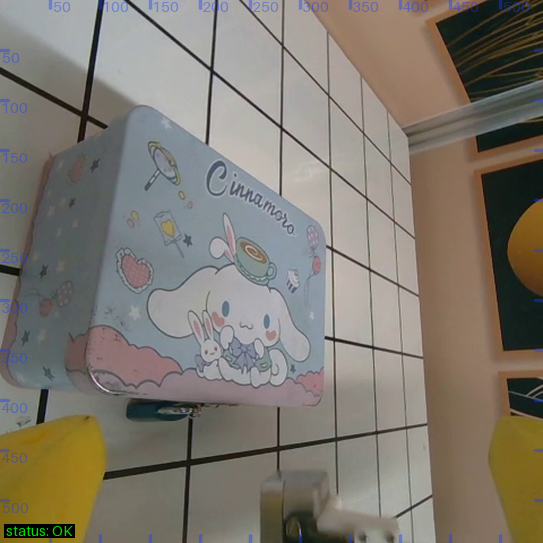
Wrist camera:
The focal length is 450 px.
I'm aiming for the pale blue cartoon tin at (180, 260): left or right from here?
left
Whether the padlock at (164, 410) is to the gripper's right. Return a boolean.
false
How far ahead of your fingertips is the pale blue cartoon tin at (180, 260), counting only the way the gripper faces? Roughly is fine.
12 centimetres
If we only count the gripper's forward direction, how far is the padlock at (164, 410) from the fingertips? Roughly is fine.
11 centimetres
